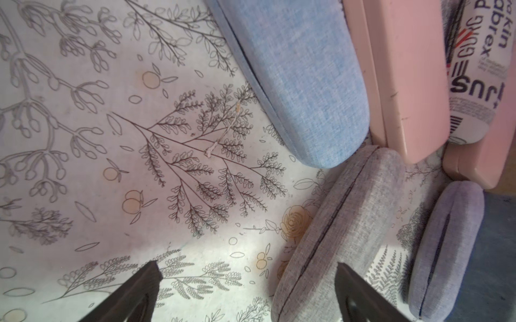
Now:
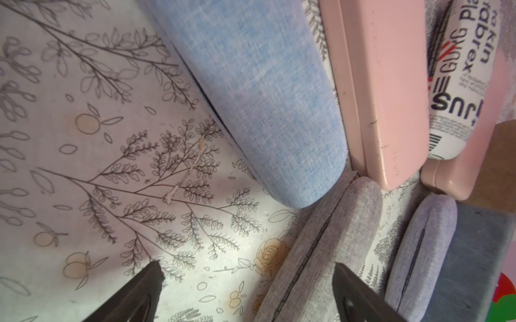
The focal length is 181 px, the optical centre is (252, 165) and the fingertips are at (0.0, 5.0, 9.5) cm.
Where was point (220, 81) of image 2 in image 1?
[263, 39]
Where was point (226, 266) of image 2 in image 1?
[254, 226]
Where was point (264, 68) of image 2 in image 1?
[299, 31]
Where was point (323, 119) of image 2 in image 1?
[348, 79]
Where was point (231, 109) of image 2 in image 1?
[271, 64]
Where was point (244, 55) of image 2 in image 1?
[283, 18]
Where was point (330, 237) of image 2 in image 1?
[354, 199]
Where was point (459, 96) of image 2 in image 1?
[479, 79]
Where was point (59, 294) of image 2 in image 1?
[117, 225]
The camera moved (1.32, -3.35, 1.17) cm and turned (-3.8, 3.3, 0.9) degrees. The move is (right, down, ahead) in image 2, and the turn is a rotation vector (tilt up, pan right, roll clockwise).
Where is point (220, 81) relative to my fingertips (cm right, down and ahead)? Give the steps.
In image 1: (263, 39)
Lens distortion: small, but non-square pixels can throw off triangulation
Estimated depth ≈ 7.8 cm
Right of the camera ≈ -1.4 cm
Down from the camera ≈ -3.4 cm
Offset = (right, down, depth) − fingertips = (-1.4, -3.4, 7.8) − (0.0, 5.0, 9.5) = (-1.4, -8.4, -1.7) cm
Would closing now pinch that exact spot? no
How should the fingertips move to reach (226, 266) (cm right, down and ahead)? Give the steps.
In image 1: (254, 226)
Lens distortion: small
Corrected for the turn = (254, 226) rotated by (3.8, -3.3, -0.9) degrees = (244, 213)
Parallax in y = 213 − 266 = -53 px
Pixels from centre = 213 − 165 = 48 px
Depth = (focal length × move down − pixels from centre × move ahead) / parallax = (181 × (-3.35) − 48 × 1.17) / (-53) = (-606.35 − 56.16) / (-53) = -662.51 / (-53) = 12.5 cm
Right of the camera ≈ -1.8 cm
Down from the camera ≈ 6.5 cm
Offset = (right, down, depth) − fingertips = (-1.8, 6.5, 12.5) − (0.0, 5.0, 9.5) = (-1.8, 1.5, 3.0) cm
Would closing now pinch that exact spot? no
